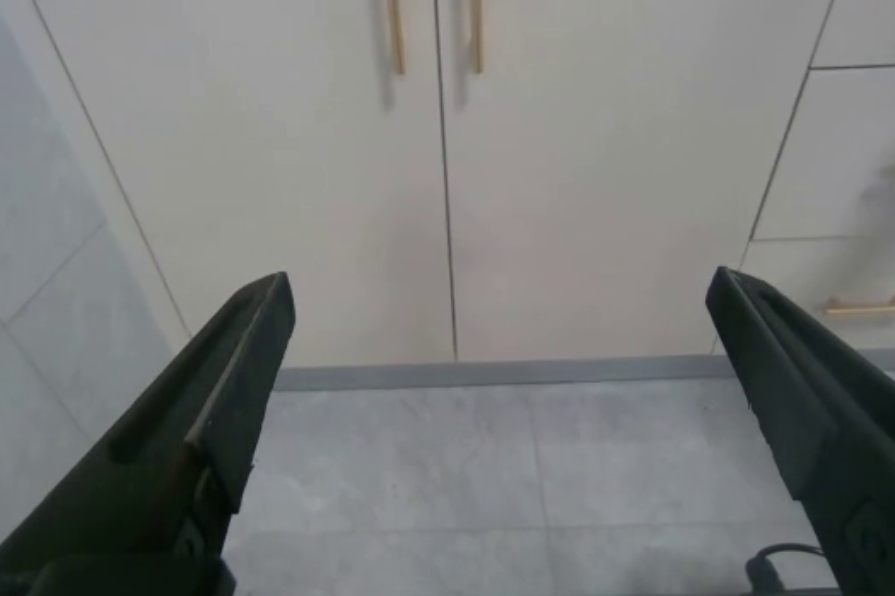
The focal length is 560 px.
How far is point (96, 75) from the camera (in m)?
0.606
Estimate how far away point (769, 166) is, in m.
0.705
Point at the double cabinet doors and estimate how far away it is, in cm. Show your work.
Location: (432, 171)
Edge pixels: (122, 182), (767, 182)
Apparent size = 767 - 122 = 645 px
Real size: about 82.8 cm
Distance = focal length * real size / apparent size = 560 * 82.8 / 645 = 71.9 cm
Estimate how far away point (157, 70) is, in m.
0.606
